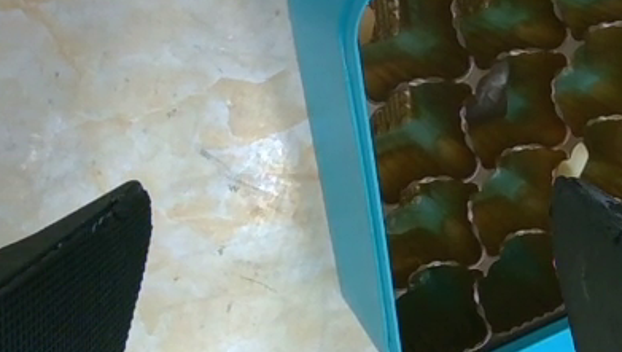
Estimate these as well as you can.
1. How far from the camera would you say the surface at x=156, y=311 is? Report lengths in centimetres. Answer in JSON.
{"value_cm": 30.4}
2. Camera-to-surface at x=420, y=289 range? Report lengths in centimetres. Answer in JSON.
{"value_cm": 29.3}
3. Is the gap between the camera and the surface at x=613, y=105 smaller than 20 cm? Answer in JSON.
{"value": false}
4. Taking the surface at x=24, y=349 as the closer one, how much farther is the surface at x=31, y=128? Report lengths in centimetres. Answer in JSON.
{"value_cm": 15.5}
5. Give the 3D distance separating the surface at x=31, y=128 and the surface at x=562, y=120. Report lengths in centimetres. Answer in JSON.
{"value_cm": 20.8}
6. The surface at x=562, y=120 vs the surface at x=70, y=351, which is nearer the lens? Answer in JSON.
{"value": "surface at x=70, y=351"}
